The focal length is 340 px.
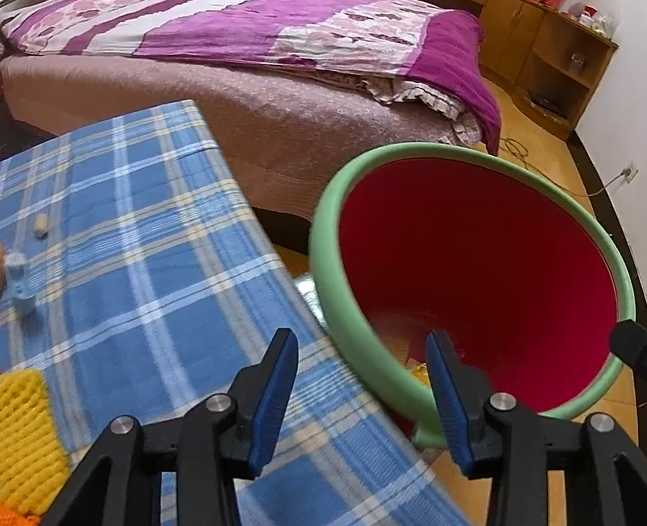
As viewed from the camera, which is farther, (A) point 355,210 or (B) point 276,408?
(A) point 355,210

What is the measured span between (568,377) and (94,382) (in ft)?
1.017

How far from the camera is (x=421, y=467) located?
0.478 feet

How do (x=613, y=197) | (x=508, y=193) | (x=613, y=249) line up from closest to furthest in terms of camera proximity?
1. (x=613, y=249)
2. (x=508, y=193)
3. (x=613, y=197)

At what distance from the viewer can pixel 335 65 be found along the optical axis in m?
0.580

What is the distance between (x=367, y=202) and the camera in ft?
0.847

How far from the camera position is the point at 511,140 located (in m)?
1.593

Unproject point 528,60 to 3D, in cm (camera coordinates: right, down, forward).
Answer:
(144.4, -148.0, 183.6)

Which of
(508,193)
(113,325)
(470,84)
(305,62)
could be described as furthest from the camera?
(305,62)

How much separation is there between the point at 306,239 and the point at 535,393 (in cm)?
64.1

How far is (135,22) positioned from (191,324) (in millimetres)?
1156

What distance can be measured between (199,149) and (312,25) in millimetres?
659

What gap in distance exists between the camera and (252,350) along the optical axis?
0.179 m

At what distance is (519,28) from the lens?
5.849 ft

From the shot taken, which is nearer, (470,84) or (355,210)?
(355,210)

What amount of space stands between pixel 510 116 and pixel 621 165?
88.5cm

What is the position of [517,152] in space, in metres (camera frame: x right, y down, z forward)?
(1.002, -0.576, 1.516)

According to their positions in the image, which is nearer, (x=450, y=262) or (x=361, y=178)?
(x=361, y=178)

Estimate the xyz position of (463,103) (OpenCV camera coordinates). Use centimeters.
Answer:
(24.5, -28.6, 52.9)

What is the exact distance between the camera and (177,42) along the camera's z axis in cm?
66.7

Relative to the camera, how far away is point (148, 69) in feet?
2.158

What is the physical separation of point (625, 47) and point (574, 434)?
228.1 cm

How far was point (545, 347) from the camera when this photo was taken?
26.5 centimetres
